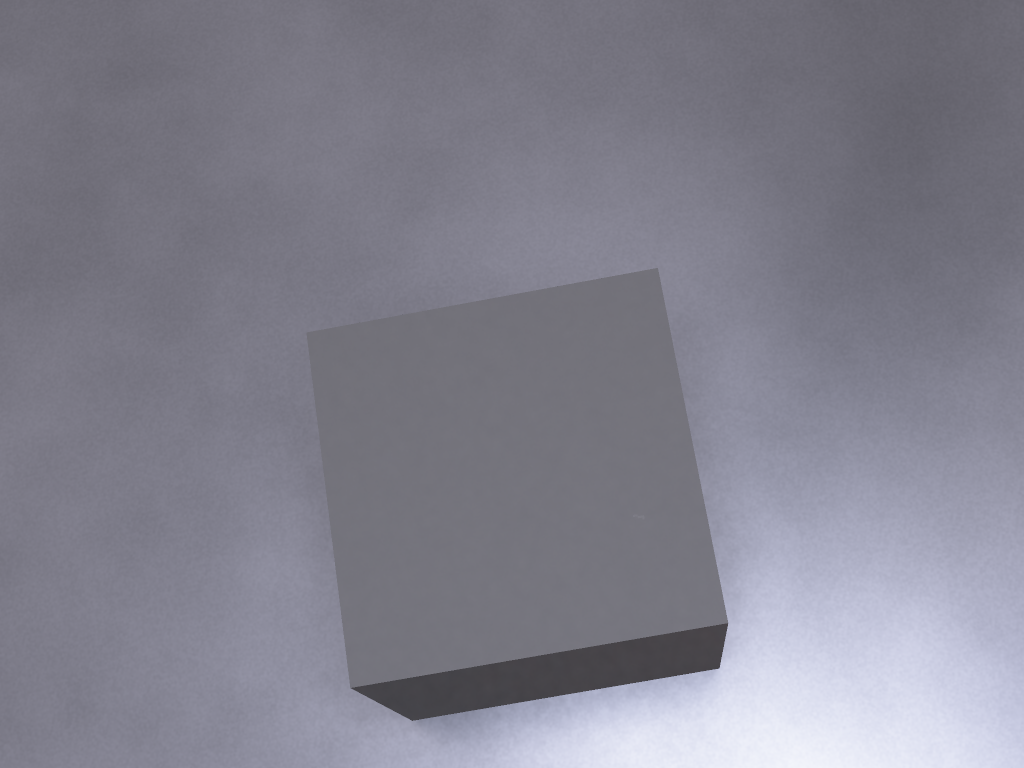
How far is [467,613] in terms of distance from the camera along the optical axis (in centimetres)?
25.4

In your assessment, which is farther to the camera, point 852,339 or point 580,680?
point 852,339

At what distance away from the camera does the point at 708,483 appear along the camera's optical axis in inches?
12.52

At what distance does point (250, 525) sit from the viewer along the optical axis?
0.33m

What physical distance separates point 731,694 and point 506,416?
8.2 centimetres

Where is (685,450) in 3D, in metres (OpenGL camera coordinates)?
(0.028, -0.011, -0.258)

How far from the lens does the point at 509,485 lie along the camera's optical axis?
259mm

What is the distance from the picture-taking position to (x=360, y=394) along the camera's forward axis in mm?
266

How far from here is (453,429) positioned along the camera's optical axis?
10.35 inches

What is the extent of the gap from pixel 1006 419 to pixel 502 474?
11.5cm

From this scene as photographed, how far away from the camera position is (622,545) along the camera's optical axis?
25.4cm

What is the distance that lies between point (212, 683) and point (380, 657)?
7.6 cm

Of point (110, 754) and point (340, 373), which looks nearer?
point (340, 373)

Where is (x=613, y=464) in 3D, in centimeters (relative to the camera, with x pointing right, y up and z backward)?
(1.7, -1.3, -25.8)

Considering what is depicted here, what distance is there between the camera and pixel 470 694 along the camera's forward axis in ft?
0.93

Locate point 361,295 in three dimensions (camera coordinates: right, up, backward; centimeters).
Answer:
(-3.2, 1.9, -33.7)

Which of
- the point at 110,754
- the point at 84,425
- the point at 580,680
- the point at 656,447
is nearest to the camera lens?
the point at 656,447

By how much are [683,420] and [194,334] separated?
0.13m

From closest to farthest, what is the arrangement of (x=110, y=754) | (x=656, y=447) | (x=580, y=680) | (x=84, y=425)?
1. (x=656, y=447)
2. (x=580, y=680)
3. (x=110, y=754)
4. (x=84, y=425)

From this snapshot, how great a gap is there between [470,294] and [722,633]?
10.6 centimetres

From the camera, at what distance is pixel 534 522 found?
0.26 metres

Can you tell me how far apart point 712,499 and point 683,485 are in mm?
62

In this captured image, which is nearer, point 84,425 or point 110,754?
point 110,754
